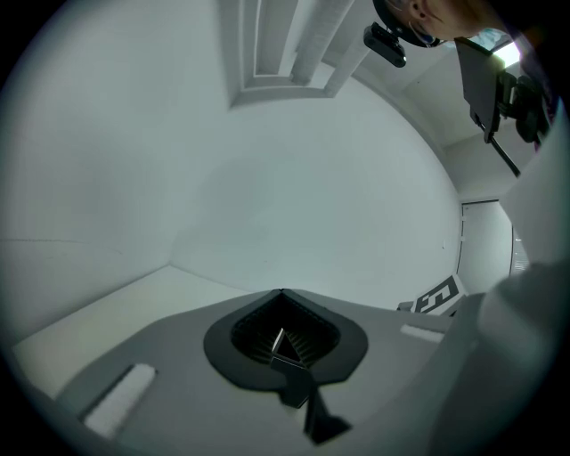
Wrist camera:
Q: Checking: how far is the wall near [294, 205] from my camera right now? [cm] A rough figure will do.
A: 60
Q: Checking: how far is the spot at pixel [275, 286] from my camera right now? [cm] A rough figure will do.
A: 57
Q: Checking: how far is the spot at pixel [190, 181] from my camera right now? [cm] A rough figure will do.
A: 50
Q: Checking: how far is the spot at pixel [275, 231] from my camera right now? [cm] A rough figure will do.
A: 58
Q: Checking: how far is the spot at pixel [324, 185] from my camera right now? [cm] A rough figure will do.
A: 63
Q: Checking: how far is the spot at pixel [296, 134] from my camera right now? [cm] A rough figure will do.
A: 60
